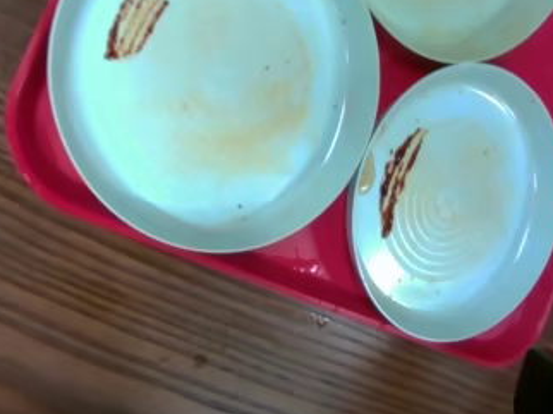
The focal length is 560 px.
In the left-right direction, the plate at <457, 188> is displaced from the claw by 15.0cm right.
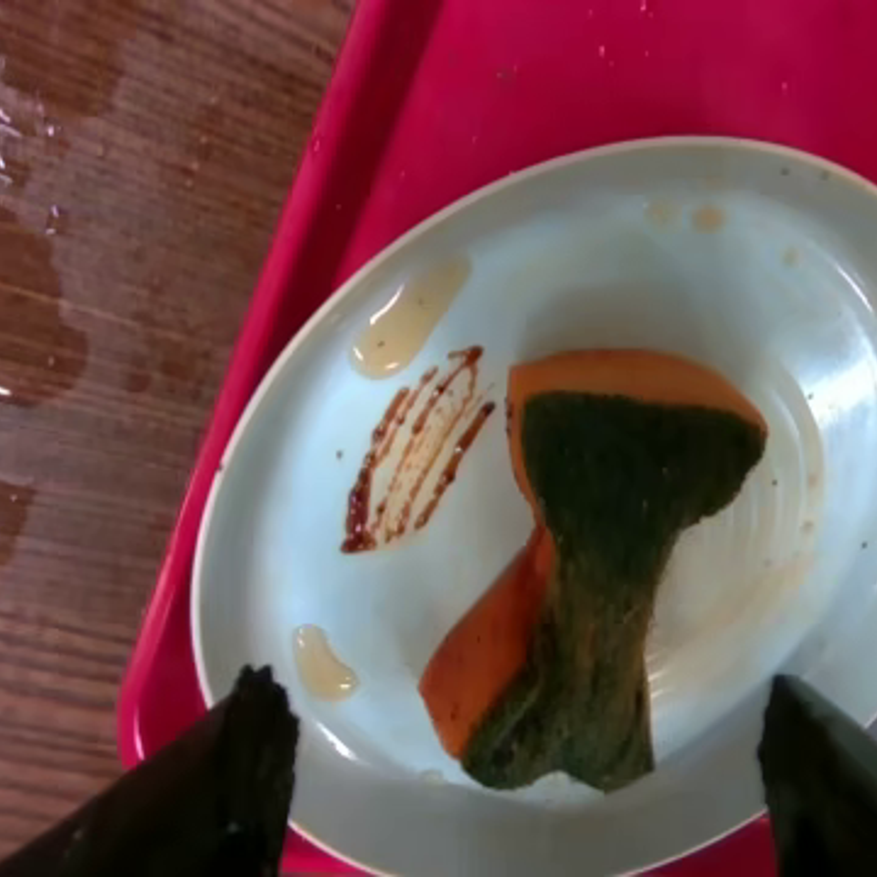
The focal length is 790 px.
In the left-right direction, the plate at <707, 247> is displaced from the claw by 3.8cm right.
